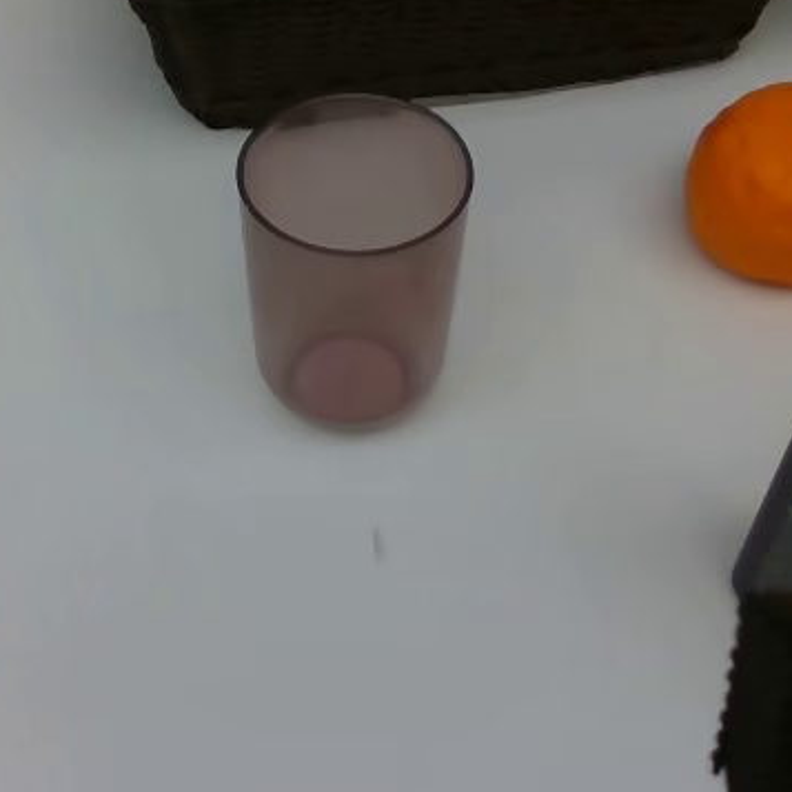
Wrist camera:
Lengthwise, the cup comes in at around 0.109 m.
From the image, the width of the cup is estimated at 0.063 m.
